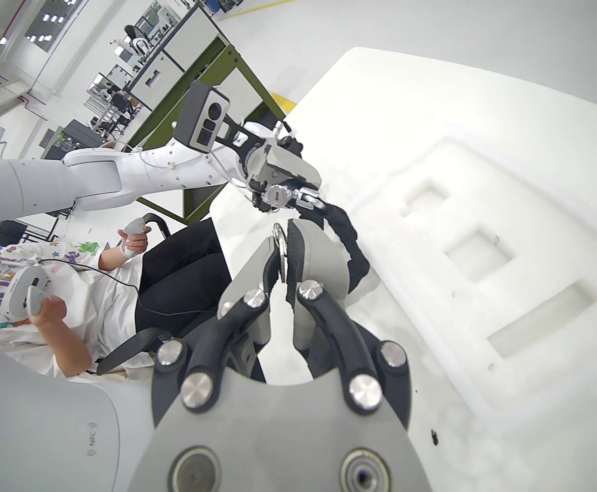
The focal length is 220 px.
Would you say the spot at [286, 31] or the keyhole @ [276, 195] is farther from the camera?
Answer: spot at [286, 31]
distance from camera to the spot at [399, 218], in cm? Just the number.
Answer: 30.0
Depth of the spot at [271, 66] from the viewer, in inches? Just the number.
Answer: 104.7
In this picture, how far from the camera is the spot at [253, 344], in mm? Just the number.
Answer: 86
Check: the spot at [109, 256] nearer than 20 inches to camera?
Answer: No.
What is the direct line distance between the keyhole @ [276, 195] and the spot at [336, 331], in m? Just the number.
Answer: 0.181
